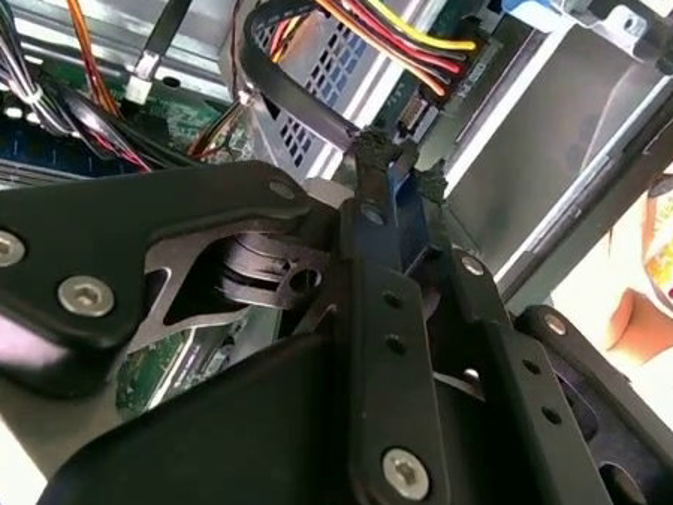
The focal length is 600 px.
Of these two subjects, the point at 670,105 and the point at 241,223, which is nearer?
the point at 241,223

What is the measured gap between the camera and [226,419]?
2.73 inches

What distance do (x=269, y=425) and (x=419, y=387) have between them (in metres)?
0.020

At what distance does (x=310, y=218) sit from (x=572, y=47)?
0.558 ft

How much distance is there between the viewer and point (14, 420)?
0.213 feet

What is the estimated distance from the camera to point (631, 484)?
9.8 cm

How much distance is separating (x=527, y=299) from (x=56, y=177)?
0.215m

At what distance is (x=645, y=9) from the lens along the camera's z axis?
0.171 m

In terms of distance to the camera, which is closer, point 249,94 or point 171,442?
point 171,442

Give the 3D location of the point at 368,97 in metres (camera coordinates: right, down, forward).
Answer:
(0.010, -0.047, 0.179)

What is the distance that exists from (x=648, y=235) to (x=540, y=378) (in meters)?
0.443

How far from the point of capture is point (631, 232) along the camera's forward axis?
43.3 centimetres

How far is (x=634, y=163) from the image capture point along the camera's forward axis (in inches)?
7.72

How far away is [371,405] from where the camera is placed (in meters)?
0.071

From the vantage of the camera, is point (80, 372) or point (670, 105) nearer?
point (80, 372)

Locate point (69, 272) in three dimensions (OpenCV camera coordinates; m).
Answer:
(-0.032, 0.002, 0.072)

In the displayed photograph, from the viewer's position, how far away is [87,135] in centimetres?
23.6

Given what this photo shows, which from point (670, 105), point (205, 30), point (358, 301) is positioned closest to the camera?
point (358, 301)

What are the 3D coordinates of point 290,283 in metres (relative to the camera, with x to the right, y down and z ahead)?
(-0.009, 0.006, 0.115)

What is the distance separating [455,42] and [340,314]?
0.334 feet

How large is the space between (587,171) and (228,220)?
0.151 meters

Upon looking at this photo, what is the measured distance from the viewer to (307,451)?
0.070m

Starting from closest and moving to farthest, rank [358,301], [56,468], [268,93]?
[56,468], [358,301], [268,93]
